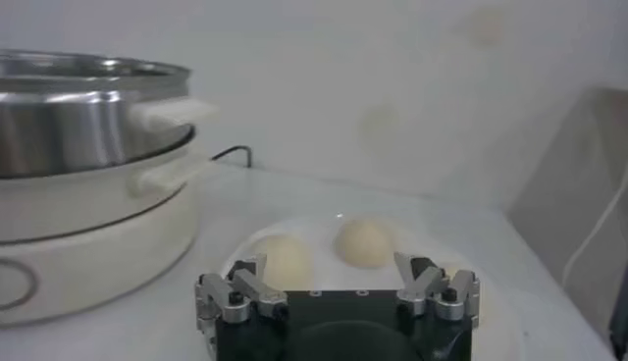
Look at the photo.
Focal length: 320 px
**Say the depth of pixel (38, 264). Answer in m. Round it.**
0.27 m.

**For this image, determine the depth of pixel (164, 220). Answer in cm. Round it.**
36 cm.

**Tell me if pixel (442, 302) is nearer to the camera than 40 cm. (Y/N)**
Y.

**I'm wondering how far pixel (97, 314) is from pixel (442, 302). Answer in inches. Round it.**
13 in.

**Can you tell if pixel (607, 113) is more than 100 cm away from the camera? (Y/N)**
N.

